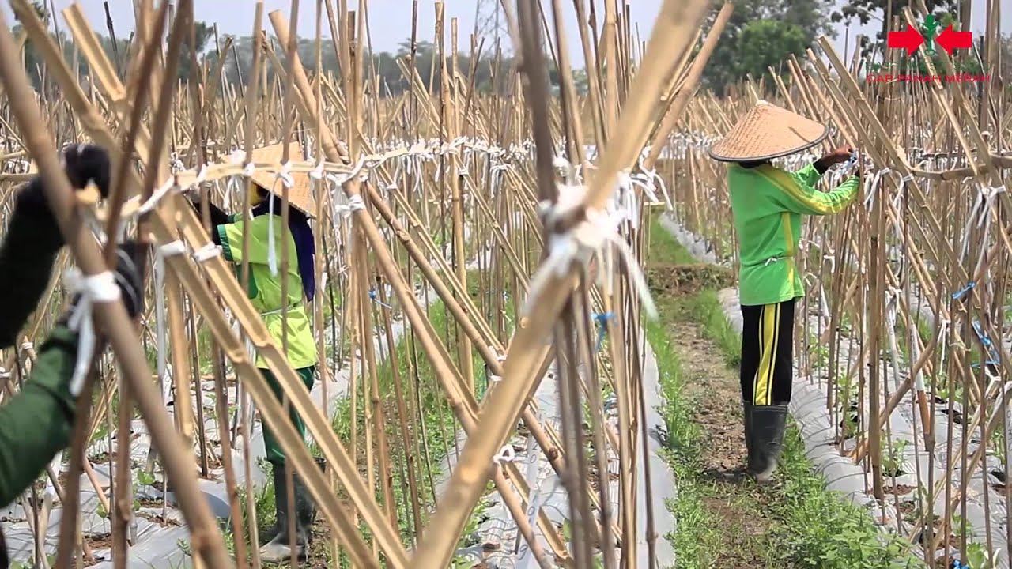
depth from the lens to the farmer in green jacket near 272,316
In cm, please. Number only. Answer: 493
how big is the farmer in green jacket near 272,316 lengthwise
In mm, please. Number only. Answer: 1508
